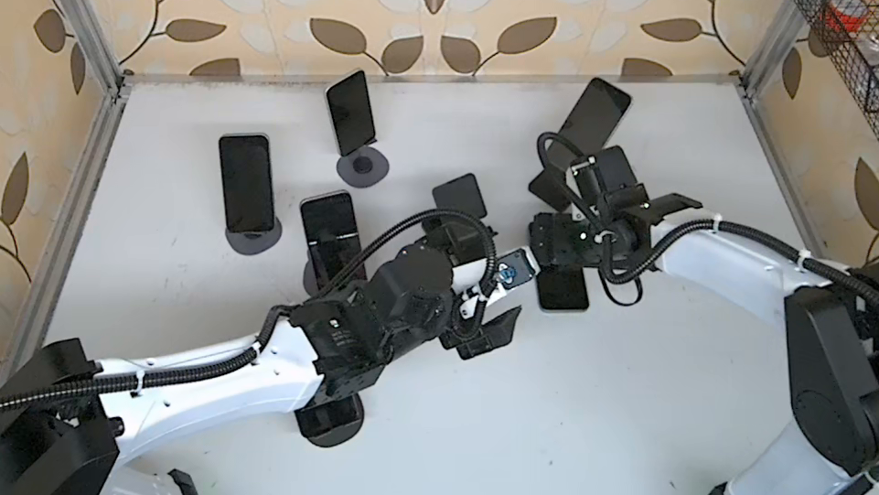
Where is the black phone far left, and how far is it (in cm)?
(247, 173), 95.3 cm
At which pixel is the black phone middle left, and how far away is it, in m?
(331, 228), 0.889 m
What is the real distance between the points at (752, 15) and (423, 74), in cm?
57.8
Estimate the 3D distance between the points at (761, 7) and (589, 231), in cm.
61.8
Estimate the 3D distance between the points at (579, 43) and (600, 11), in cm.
7.1
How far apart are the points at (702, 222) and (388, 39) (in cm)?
69.1
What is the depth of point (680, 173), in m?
1.099
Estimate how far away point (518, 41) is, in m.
1.205
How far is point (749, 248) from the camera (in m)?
0.574
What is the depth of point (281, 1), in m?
1.145
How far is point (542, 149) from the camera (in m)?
0.792
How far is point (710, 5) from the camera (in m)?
1.144
